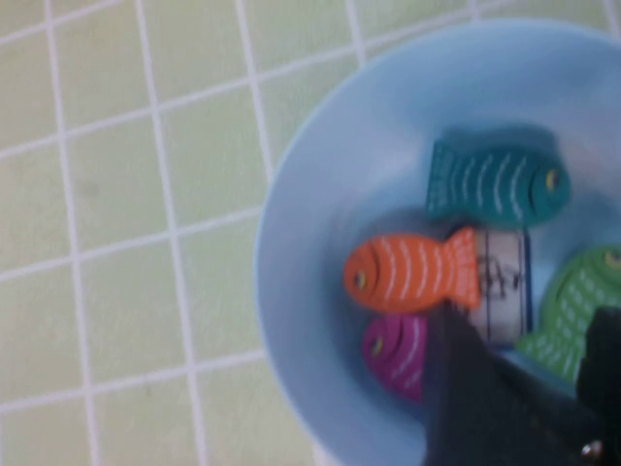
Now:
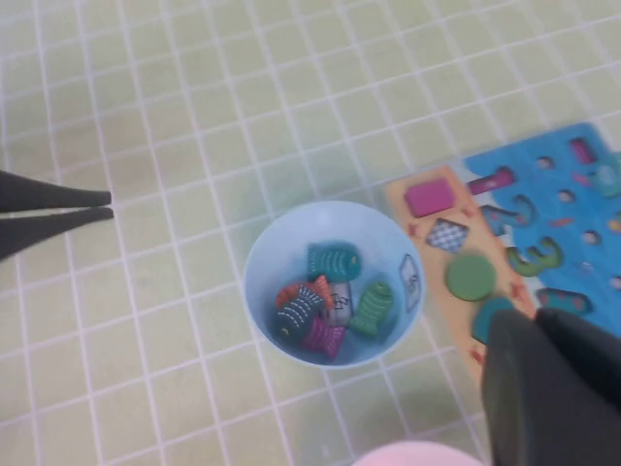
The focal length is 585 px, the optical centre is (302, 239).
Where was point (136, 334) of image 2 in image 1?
[85, 297]
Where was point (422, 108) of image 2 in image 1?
out of view
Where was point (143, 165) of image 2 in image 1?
out of view
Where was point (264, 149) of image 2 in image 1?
out of view
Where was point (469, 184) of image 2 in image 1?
out of view
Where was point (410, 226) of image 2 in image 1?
out of view
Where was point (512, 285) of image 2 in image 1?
out of view
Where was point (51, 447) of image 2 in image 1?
out of view
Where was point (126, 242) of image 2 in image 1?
[77, 107]
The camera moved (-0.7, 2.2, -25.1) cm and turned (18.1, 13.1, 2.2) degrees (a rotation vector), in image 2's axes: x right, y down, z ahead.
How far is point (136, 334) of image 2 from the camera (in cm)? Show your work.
In image 1: (85, 297)
Lens distortion: small
Without the rotation = (85, 297) rotated by (-18.1, -13.1, -2.2) degrees = (-110, 533)
Disparity in x = -110 - 136 = -246 px
Pixels from centre = -110 - 302 = -412 px
Depth = (focal length × move right - pixels from centre × move ahead) / disparity = (585 × (-0.7) - (-412) × (-25.1)) / (-246) = (-409.5 - 10341.2) / (-246) = -10750.7 / (-246) = 43.7 cm
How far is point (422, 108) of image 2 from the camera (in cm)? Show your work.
In image 1: out of view, so can't triangulate
Depth by eye ≈ 52.3 cm
